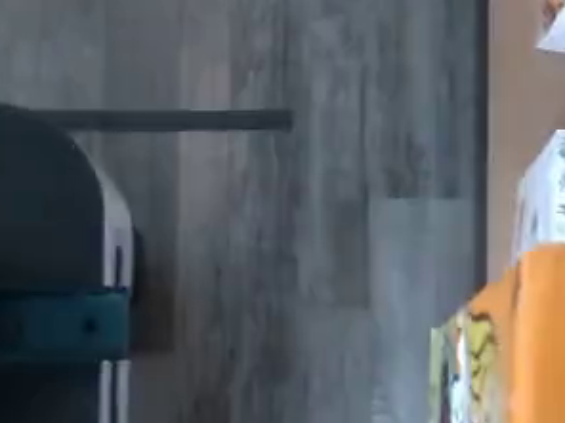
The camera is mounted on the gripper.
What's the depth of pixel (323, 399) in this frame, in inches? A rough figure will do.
Approximately 40 in
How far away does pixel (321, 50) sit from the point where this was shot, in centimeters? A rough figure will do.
Approximately 108 cm
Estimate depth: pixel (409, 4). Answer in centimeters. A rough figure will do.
Approximately 109 cm
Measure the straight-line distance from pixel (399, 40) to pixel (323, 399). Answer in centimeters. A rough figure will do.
Approximately 34 cm
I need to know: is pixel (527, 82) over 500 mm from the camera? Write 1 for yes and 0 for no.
1
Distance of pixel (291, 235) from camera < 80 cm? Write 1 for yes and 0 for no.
0
